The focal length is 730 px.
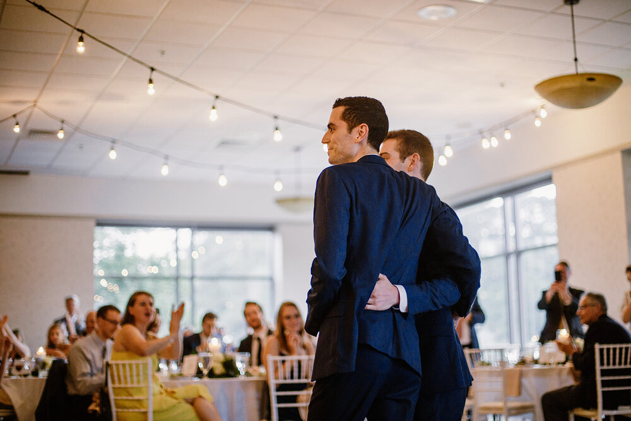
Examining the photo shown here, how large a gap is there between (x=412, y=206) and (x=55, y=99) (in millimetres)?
6689

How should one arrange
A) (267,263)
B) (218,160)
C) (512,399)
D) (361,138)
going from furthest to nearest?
(267,263) → (218,160) → (512,399) → (361,138)

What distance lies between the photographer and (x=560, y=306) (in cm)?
746

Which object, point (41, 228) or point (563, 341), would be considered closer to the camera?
point (563, 341)

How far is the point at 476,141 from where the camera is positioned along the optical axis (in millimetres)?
10344

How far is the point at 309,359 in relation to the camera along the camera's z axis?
17.4ft

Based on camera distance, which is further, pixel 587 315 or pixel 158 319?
pixel 158 319

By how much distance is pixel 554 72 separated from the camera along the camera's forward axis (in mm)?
7297

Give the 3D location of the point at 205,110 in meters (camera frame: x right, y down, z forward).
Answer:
(-1.25, -1.14, 8.27)

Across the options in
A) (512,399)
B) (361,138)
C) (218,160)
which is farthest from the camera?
(218,160)

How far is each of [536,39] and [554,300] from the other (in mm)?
2762

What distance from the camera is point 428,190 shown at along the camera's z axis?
1.95m

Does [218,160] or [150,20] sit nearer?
[150,20]

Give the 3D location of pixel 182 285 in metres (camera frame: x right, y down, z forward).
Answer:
(-2.31, 1.30, 12.56)

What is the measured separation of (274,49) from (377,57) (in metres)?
0.97

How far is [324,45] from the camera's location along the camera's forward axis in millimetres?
6363

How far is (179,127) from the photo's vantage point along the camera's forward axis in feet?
29.4

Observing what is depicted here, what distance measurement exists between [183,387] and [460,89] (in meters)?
4.50

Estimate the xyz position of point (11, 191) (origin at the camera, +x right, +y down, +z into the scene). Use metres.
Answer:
(-4.67, -0.29, 11.12)

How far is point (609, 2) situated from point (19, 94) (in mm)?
5711

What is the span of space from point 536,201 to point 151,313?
6601 mm

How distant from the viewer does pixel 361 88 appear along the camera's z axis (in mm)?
7660

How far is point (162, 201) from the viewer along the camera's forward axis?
12117mm
